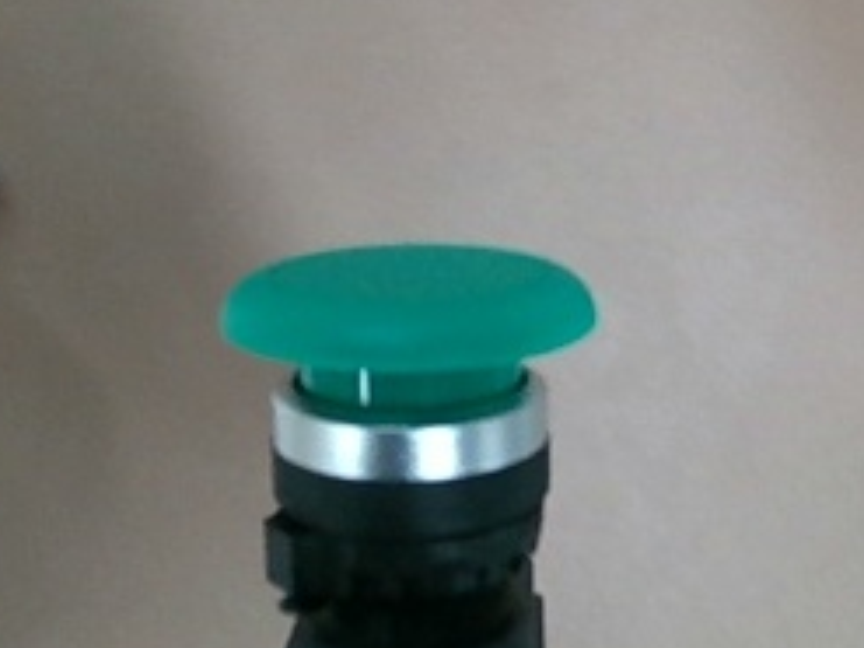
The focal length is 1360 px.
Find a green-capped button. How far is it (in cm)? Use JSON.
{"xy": [386, 327], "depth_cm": 13.9}
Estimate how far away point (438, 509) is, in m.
0.139
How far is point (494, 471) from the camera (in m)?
0.141
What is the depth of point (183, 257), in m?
0.394
